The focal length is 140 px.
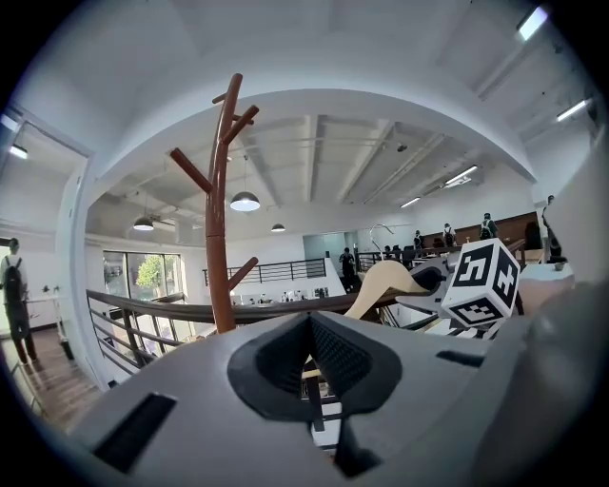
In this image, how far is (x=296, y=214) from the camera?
6644 millimetres

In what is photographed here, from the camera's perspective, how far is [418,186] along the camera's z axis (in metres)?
5.31

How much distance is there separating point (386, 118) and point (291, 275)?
20.976ft

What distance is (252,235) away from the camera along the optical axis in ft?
21.34

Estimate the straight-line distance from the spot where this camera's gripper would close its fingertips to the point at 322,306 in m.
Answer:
0.68

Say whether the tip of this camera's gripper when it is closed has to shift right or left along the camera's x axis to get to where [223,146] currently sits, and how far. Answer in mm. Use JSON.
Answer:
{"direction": "left", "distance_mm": 170}

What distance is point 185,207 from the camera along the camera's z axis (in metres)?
4.48

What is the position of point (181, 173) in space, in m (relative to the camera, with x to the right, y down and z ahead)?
(-3.280, -1.831, 2.856)

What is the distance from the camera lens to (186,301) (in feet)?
18.03

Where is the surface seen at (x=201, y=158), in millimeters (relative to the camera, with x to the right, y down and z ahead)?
(-2472, -2004, 2660)

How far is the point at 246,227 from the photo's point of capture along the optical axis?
650.8cm

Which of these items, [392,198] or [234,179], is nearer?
[234,179]

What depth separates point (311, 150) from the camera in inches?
124.58

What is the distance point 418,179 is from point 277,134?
17.918 ft

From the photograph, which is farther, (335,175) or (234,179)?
(335,175)

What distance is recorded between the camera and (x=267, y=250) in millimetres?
6721

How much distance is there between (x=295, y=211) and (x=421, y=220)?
6479 mm

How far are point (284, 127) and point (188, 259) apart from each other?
23.662ft

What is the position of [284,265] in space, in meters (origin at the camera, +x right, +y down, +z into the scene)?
(-1.032, 1.078, 6.646)

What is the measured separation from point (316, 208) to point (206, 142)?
5124 mm

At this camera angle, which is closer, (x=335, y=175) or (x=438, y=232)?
(x=335, y=175)

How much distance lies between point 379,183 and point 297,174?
3.30m

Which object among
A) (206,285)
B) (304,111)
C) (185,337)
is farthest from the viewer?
(206,285)

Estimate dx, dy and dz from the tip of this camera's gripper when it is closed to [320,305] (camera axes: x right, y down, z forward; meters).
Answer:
(0.067, 0.282, 0.617)

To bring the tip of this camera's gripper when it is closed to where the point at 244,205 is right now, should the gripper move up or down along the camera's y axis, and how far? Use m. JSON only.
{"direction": "up", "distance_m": 0.700}

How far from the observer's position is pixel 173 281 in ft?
17.18

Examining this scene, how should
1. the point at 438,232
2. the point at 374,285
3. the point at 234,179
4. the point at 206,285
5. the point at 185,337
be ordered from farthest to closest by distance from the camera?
the point at 206,285, the point at 438,232, the point at 185,337, the point at 234,179, the point at 374,285
